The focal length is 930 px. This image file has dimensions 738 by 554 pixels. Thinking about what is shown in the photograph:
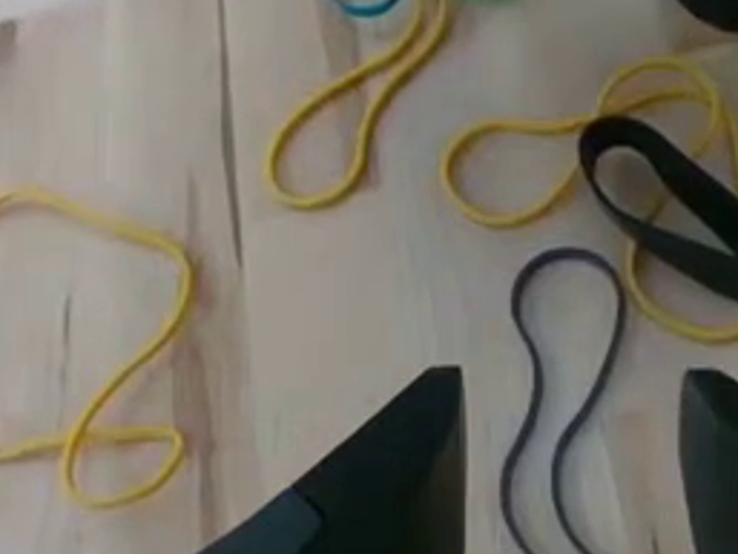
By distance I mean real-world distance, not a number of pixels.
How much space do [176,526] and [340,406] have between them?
0.168ft

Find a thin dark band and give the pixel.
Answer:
[552,397]

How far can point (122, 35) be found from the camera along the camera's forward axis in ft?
1.054

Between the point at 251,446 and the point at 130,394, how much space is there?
1.62 inches

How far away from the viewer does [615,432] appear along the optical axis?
0.701ft

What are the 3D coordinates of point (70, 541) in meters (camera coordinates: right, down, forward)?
(-0.076, 0.068, 0.255)

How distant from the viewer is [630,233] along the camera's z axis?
0.719 ft

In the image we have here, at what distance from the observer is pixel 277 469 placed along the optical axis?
0.241 meters

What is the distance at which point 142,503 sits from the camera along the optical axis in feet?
0.824

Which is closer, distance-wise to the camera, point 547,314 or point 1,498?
point 547,314

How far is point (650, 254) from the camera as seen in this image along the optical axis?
21.8 cm

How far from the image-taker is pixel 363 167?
267 mm

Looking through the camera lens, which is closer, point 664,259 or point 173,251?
point 664,259

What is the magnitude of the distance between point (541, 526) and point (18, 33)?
0.250 m

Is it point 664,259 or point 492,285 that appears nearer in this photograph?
point 664,259

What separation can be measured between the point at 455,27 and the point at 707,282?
11.3 cm

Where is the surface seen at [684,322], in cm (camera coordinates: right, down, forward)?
(7.6, 1.1, 21.6)

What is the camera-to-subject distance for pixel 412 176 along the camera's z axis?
0.261m
